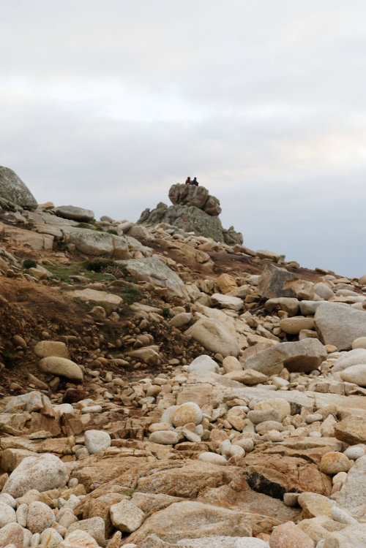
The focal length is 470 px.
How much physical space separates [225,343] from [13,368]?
5.81m

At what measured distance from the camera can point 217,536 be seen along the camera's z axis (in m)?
3.58

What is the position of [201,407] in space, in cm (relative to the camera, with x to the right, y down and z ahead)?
(31, 223, 776)

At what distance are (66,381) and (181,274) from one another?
1135cm

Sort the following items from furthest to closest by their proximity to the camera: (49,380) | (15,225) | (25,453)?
(15,225), (49,380), (25,453)

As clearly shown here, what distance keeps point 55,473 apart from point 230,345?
821 centimetres

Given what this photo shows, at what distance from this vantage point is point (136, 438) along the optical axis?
6723 millimetres

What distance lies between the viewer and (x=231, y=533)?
3.69m

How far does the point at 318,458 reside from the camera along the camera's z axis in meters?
5.27

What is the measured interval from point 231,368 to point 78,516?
6939 millimetres

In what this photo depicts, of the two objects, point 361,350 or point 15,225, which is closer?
point 361,350

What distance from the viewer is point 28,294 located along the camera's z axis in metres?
11.3

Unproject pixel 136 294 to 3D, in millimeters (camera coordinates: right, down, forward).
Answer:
(-1384, 621, 13844)

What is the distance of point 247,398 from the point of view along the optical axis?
7906 mm

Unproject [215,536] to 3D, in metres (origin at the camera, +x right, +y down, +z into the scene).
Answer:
(0.25, 2.03, 3.59)

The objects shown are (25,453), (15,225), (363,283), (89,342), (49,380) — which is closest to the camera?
(25,453)

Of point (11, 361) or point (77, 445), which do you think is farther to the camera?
point (11, 361)

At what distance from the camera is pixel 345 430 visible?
565 cm

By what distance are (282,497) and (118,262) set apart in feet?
40.6

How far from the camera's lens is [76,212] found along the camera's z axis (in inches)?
953

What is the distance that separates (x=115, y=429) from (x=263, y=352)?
179 inches

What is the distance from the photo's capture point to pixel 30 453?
565 centimetres

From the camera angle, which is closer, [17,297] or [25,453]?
[25,453]
